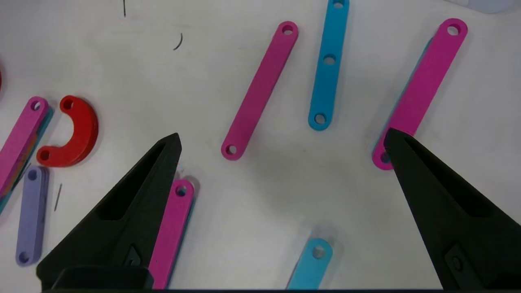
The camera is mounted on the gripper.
<question>what length is the pink strip seen at (261, 89)
[cm] Round it. Say it as you would aloud.</question>
<answer>Thirteen centimetres</answer>
<question>Find the true width of the pink strip seen at (261, 89). [cm] Round it. Say it as you would aloud.</question>
<answer>Two centimetres</answer>
<question>Please tell me the depth of the light-blue strip seen at (329, 65) as seen from the camera. [cm] Round it. Say it as you would aloud.</question>
<answer>Twenty-two centimetres</answer>
